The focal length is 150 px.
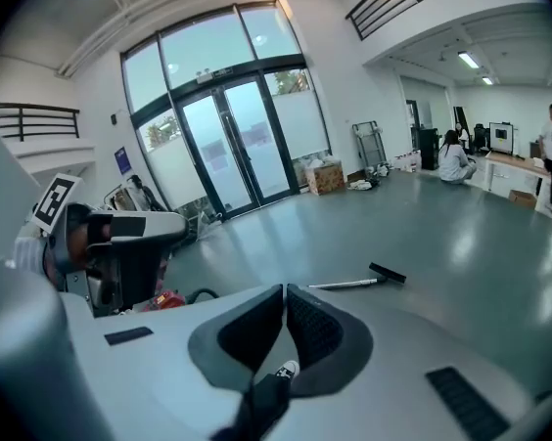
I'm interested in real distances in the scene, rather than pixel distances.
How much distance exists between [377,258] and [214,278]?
5.025 ft

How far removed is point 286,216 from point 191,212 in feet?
6.24

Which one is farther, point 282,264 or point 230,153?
point 230,153

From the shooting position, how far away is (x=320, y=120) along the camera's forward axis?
2.47 metres

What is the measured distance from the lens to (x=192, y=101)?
1.95m

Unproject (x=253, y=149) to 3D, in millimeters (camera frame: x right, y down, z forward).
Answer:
(-431, -1292, 2497)

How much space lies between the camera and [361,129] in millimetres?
2291

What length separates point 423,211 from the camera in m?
1.18

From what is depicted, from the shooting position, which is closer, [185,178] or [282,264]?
[282,264]

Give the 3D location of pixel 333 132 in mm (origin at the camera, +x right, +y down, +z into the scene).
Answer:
(1054, -1640, 2356)

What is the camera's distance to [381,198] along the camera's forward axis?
1.76 metres

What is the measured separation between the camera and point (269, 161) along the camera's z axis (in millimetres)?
2640

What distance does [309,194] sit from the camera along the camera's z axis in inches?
109.12

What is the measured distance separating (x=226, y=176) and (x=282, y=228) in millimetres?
1509

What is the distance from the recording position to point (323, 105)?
2202mm

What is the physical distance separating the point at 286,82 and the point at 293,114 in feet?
2.14

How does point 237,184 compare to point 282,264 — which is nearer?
point 282,264

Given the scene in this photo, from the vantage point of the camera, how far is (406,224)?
1.15 m

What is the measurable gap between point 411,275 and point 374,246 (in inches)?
15.72

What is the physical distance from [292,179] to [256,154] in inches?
32.34

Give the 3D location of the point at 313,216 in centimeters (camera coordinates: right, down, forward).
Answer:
(50.5, -5.0, 193.6)
